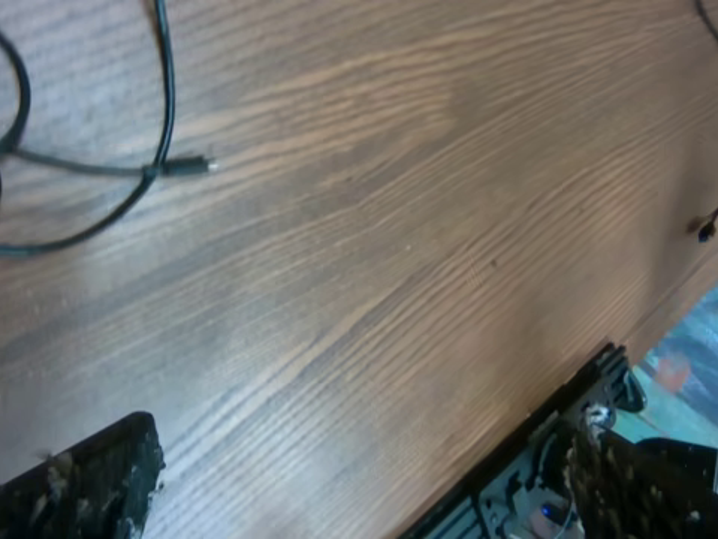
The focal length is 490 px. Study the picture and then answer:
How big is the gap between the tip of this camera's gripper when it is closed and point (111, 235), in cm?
23.1

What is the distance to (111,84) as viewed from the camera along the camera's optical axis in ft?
0.864

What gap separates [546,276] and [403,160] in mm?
204

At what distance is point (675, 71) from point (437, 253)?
397 mm

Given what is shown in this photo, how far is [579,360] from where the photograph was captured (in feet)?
1.697

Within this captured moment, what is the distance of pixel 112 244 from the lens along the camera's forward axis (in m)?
0.274

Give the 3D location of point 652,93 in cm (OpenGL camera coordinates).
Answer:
(32.5, 19.4, -52.5)

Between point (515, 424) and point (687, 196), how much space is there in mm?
372

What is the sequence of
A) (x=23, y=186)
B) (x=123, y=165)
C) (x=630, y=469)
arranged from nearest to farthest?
1. (x=630, y=469)
2. (x=23, y=186)
3. (x=123, y=165)

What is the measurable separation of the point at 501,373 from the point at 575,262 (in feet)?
0.461

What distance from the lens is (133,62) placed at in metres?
0.267

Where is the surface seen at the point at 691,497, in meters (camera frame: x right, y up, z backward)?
(0.044, -0.030, -0.063)

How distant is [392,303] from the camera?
378mm

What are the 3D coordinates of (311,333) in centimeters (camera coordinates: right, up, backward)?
(-3.3, -4.5, -34.6)

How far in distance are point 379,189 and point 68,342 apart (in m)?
0.219

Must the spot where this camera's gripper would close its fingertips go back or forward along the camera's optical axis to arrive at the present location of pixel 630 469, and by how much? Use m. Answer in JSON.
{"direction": "back", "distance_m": 0.021}

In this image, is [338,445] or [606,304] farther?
[606,304]

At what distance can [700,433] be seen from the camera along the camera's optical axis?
99.8 cm

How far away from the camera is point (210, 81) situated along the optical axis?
0.946 ft

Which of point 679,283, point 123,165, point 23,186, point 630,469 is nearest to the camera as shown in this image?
point 630,469

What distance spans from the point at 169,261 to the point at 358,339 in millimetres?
146

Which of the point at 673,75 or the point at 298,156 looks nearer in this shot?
the point at 298,156

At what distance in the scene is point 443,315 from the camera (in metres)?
0.407

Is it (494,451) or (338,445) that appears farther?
(494,451)

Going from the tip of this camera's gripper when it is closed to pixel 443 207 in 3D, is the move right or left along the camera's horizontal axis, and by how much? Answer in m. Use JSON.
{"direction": "right", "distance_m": 0.067}

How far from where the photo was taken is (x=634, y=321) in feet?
1.855

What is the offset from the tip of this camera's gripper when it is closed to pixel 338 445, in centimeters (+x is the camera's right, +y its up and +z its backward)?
(-1.7, -10.0, -27.5)
